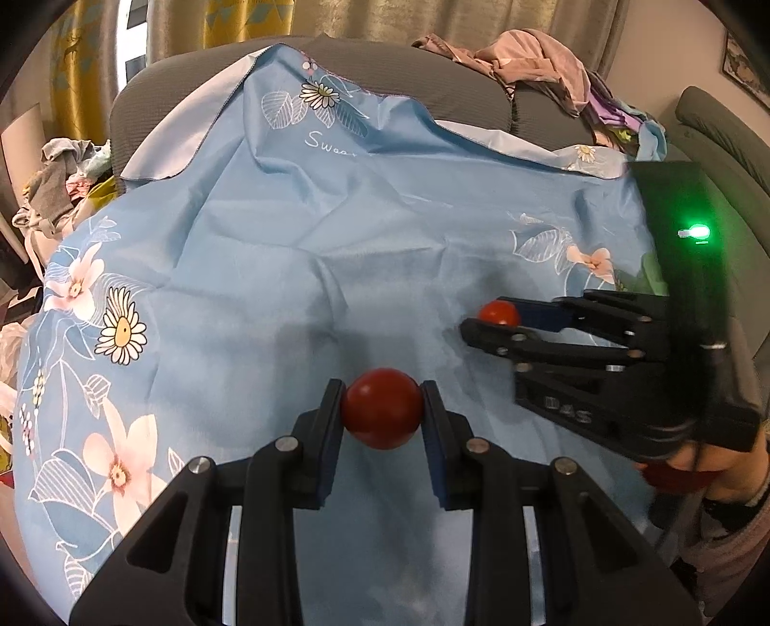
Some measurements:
The small red tomato at 383,403 has a width of 2.9 centimeters.
The real-world distance between the small red tomato at 383,403 and the red cherry tomato at 498,311 is approximately 11.1 centimeters.
